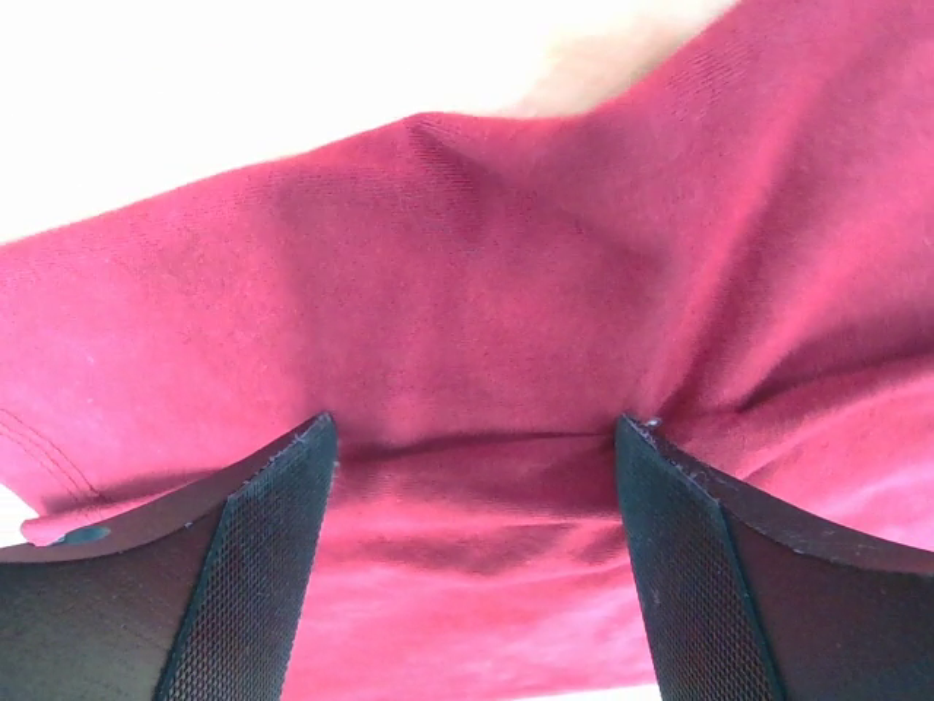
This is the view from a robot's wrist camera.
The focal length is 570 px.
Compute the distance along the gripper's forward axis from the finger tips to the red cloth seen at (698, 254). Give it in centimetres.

1.3 centimetres forward.

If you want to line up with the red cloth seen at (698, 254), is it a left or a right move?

right

